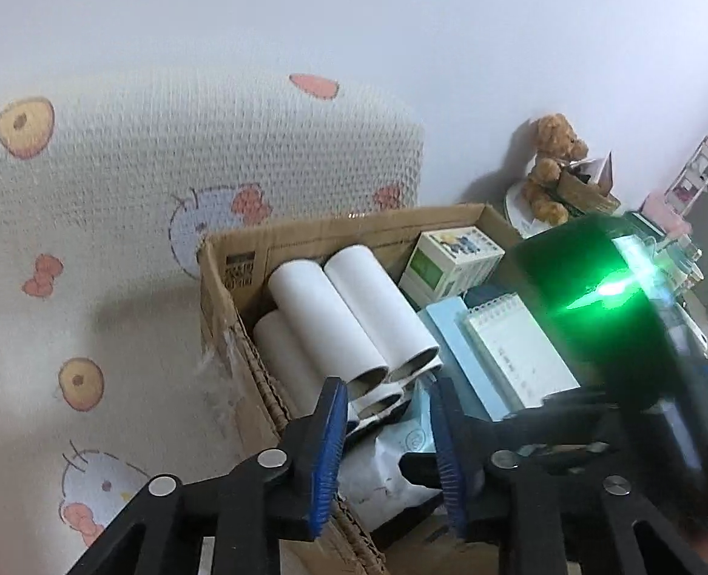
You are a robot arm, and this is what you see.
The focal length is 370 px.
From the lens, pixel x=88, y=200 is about 9.6 inches away.
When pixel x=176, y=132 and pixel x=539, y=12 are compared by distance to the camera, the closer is pixel x=176, y=132.
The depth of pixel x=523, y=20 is 17.2 inches.
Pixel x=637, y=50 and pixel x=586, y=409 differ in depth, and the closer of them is pixel x=586, y=409.
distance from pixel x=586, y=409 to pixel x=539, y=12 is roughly 24.8 inches
